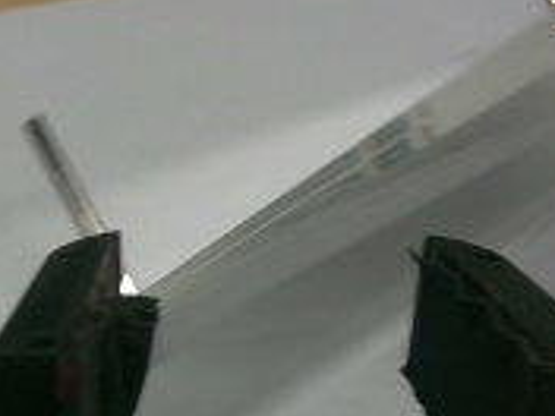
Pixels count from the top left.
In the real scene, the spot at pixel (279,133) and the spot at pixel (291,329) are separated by 11.8 cm, point to point.
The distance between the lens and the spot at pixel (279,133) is 31.6 cm.
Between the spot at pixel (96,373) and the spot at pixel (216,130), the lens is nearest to the spot at pixel (96,373).
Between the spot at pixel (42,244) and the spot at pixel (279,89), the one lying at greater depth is the spot at pixel (279,89).
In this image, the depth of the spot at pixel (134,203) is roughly 25.5 cm.
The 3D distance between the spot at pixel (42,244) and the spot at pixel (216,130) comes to 10.5 cm.
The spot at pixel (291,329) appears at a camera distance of 22.2 cm.
